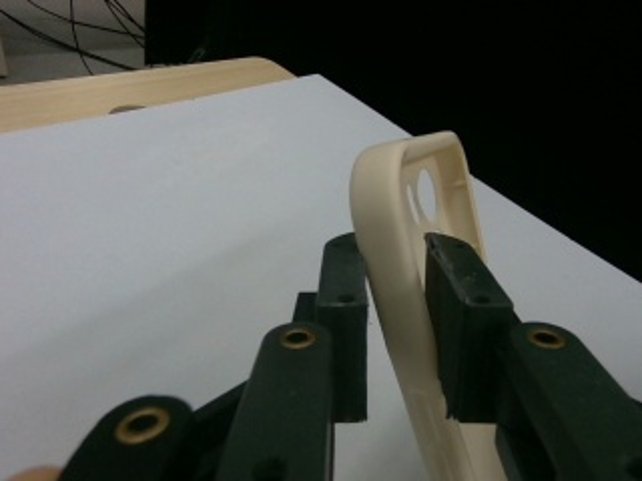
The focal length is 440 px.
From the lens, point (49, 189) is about 12.1 in away.
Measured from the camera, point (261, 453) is 1.9 in away.
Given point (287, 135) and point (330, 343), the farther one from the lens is point (287, 135).
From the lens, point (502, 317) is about 2.9 in away.
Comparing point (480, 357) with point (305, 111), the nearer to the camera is point (480, 357).
